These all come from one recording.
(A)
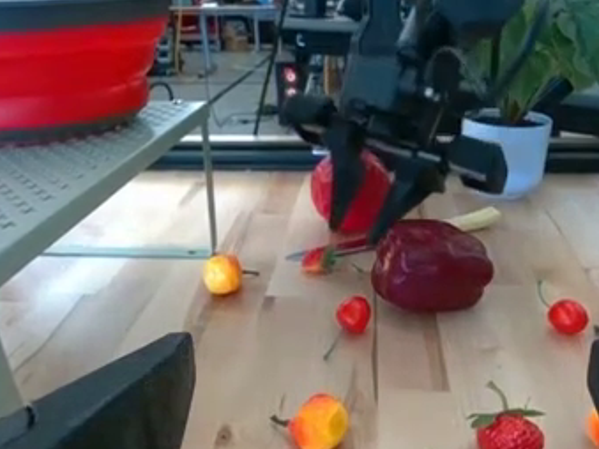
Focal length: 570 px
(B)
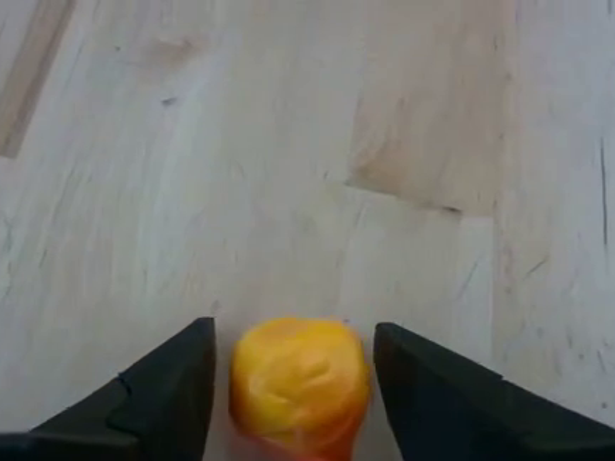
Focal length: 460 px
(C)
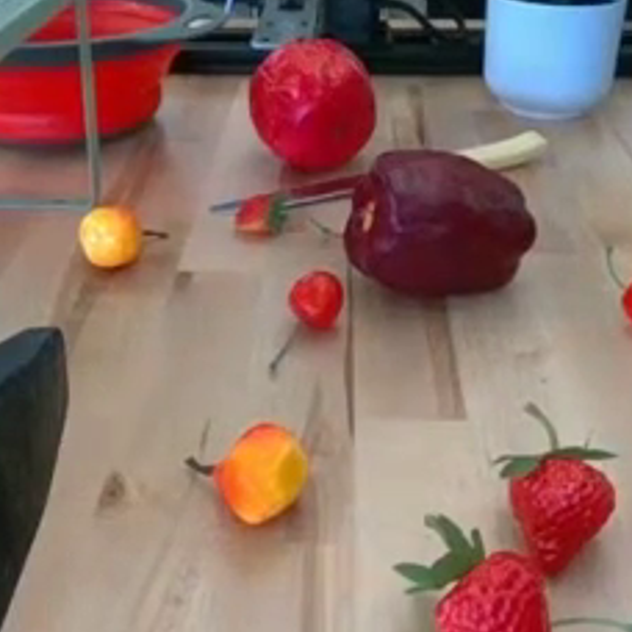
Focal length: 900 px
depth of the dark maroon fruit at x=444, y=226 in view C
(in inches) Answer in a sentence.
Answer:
The photo places the dark maroon fruit at x=444, y=226 in view C at a depth of 16.4 inches.
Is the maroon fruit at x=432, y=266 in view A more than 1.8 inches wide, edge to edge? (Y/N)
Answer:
Y
